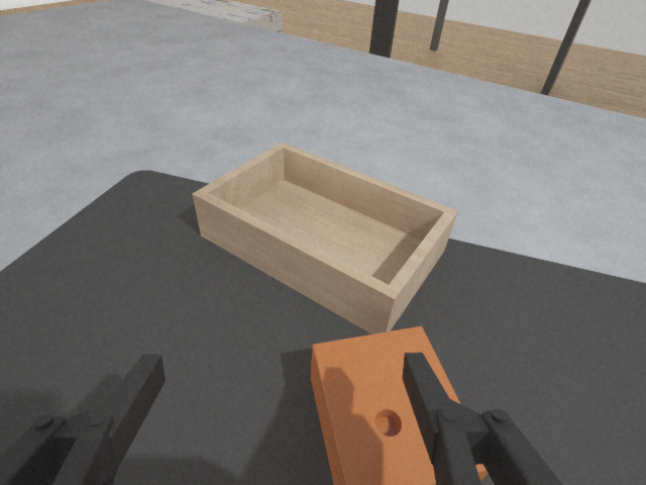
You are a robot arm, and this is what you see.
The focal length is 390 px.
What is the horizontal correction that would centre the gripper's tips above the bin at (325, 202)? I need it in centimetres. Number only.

16

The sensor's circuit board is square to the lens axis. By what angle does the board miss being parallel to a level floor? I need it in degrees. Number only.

48

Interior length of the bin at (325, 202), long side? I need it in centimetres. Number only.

16

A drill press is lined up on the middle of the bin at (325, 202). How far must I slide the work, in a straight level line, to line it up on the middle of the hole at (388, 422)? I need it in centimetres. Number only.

17

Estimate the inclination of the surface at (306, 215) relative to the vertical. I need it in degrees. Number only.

90

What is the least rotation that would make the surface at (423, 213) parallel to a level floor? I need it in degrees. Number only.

90

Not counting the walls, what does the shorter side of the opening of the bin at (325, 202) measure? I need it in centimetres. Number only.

9

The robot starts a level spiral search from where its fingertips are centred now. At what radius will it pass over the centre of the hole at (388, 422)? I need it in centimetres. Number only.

5

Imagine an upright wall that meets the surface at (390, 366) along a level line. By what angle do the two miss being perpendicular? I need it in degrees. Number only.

0

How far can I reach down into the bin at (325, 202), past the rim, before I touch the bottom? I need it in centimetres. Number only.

3

